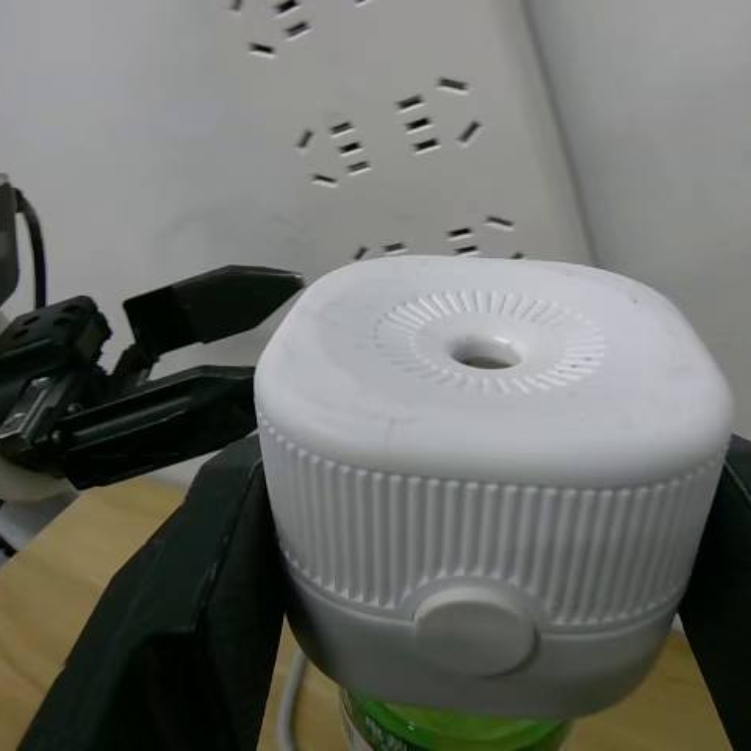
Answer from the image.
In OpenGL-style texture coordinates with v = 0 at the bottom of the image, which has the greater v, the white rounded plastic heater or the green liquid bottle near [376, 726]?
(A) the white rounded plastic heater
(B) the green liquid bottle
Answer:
A
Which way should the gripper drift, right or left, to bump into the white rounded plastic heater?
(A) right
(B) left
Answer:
A
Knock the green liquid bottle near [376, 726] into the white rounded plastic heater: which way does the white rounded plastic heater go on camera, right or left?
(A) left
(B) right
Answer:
B
